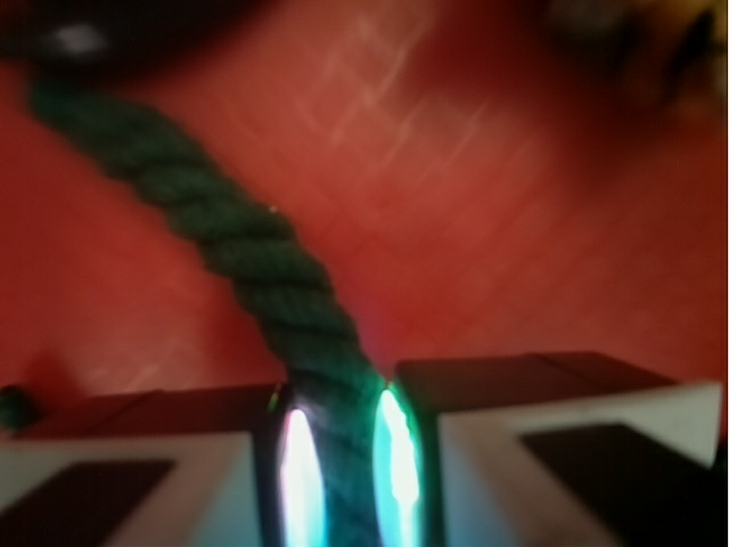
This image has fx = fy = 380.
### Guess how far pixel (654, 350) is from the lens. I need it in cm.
Approx. 7.9 cm

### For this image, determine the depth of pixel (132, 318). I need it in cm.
Approx. 7.1 cm

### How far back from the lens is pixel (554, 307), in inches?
Approx. 3.0 in

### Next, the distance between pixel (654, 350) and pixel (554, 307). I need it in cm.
Approx. 2.9 cm

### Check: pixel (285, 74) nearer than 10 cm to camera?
Yes

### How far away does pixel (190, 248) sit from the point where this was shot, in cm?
Approx. 6.9 cm

